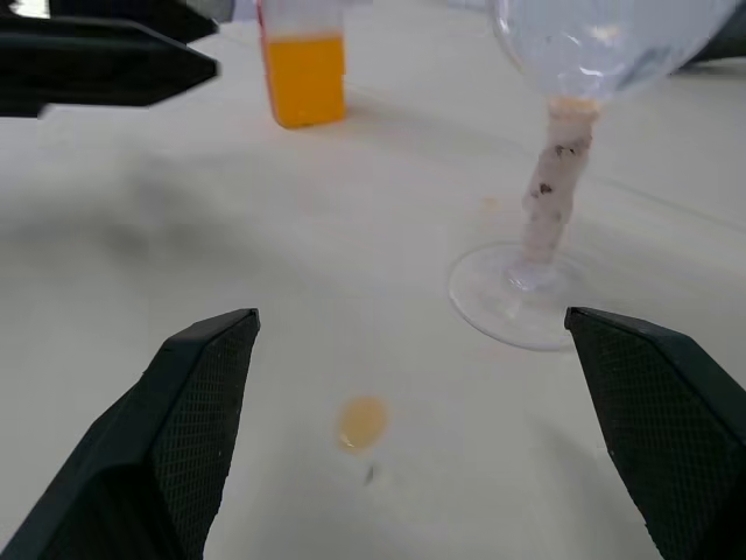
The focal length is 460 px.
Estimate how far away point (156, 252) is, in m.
0.23
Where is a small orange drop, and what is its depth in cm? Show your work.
Position in the image: (363, 422)
Opposite edges: (339, 424), (386, 424)
Size in pixels = 386 − 339 = 47 px
Actual size ≈ 1.6 cm
Depth = focal length × actual size / size in pixels = 460 × 1.6 / 47 = 15.7 cm
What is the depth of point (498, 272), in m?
0.22
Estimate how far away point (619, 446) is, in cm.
8.2
